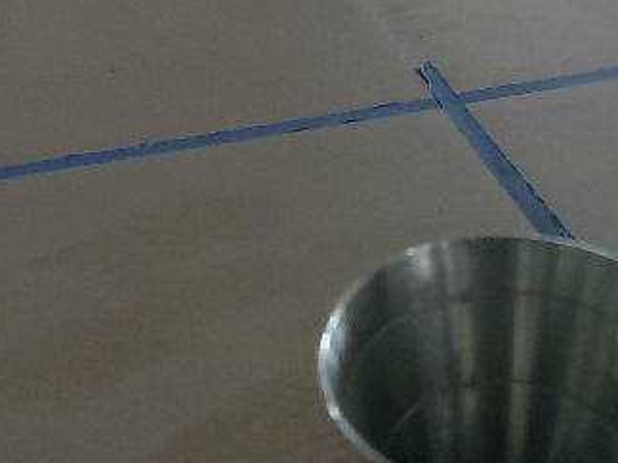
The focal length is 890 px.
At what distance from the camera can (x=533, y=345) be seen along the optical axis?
12.1cm

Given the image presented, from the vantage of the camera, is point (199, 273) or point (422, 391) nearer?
point (422, 391)

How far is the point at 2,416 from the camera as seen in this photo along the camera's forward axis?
264 millimetres

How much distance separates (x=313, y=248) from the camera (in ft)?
1.04

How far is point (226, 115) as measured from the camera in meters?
0.41

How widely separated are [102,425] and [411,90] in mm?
222

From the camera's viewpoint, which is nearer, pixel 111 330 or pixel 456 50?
pixel 111 330

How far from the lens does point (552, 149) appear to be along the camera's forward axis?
1.183 ft

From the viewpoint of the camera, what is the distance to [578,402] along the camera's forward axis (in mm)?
118

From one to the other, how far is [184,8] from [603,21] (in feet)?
0.75

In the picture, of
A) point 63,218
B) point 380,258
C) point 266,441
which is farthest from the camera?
point 63,218

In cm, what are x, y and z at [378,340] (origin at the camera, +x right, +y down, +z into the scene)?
(0.9, 1.5, 11.9)

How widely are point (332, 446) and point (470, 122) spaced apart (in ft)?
0.62

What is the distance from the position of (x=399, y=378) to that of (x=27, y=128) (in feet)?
1.05

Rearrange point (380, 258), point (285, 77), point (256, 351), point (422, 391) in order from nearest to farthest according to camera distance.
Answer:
point (422, 391)
point (256, 351)
point (380, 258)
point (285, 77)

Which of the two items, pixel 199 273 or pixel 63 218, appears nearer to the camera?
pixel 199 273

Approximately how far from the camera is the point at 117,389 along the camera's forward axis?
269mm

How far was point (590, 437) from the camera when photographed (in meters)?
0.12

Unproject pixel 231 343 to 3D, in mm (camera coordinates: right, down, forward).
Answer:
(-24, 35, 281)

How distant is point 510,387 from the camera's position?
12.4cm

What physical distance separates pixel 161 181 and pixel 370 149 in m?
0.09

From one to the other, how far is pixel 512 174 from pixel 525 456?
23.4cm

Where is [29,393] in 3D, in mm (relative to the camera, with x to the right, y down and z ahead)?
(-82, 48, 272)
